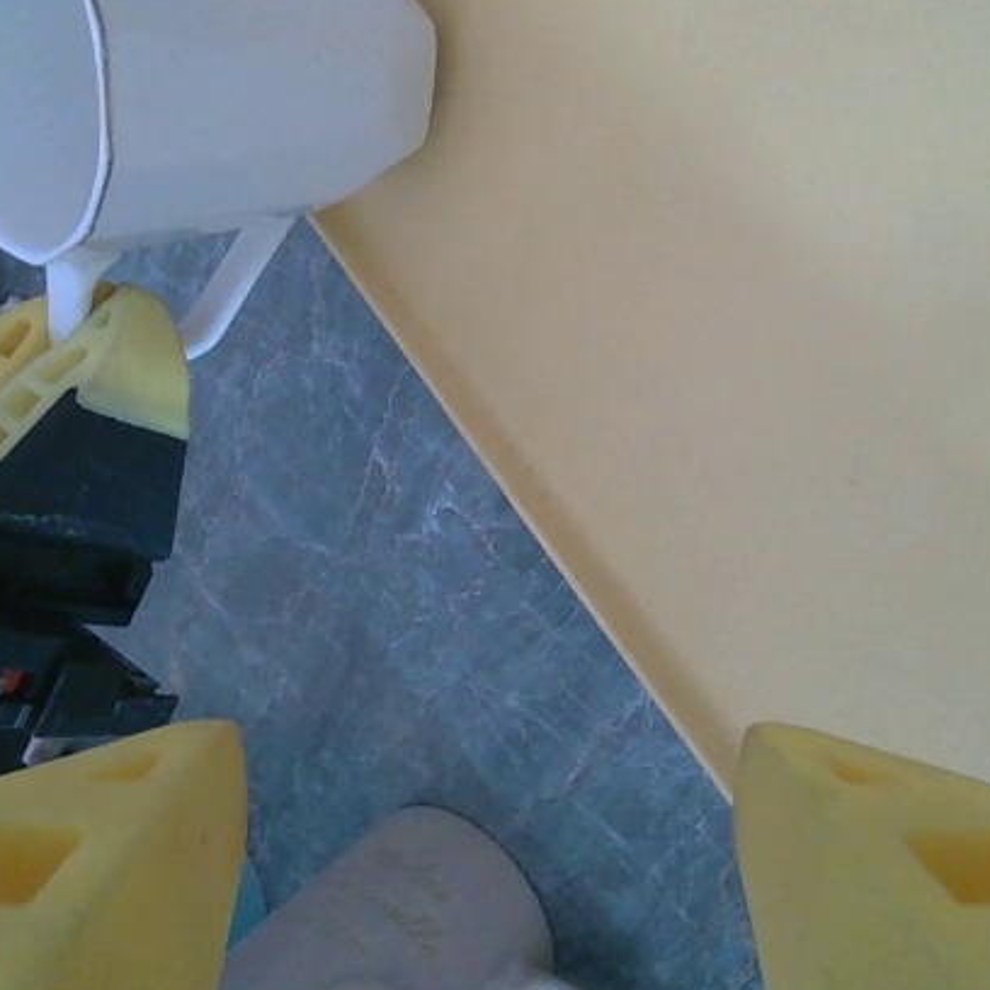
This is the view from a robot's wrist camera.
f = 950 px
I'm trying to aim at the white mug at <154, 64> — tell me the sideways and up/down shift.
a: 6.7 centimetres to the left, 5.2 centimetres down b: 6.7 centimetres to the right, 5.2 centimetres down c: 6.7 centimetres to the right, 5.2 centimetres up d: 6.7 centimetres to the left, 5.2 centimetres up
d
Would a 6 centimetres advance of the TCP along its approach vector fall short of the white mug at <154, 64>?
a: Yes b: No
a
